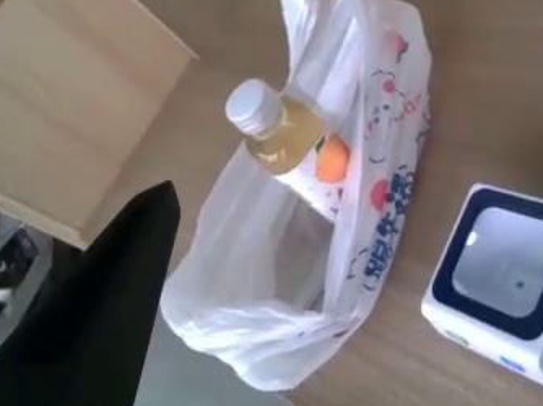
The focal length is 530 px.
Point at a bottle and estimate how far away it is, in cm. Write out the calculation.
Position in the image: (295, 145)
Opposite edges: (232, 94), (342, 182)
Span in pixels = sqrt((342 - 232)^2 + (182 - 94)^2) = 141 px
Real span: about 11.1 cm
Distance = focal length * real span / span in pixels = 530 * 11.1 / 141 = 41.7 cm
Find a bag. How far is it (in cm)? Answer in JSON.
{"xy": [355, 30], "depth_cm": 47.1}
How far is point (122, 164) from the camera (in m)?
0.782
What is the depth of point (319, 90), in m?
0.523
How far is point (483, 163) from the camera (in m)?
0.459
